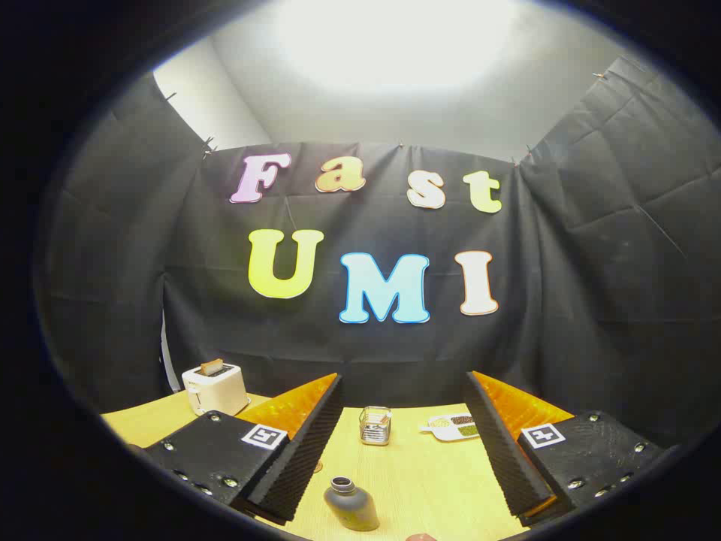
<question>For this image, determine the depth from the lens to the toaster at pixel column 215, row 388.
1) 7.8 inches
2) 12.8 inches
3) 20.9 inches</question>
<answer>3)</answer>
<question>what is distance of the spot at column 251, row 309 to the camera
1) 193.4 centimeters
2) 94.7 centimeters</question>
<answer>2)</answer>
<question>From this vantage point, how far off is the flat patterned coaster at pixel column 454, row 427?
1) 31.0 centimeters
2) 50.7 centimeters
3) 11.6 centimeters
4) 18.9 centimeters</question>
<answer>2)</answer>
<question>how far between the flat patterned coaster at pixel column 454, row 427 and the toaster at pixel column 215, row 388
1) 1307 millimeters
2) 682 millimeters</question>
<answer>2)</answer>
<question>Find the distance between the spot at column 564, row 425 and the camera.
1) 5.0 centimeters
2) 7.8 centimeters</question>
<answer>1)</answer>
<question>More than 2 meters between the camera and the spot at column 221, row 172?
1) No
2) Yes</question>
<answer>1)</answer>
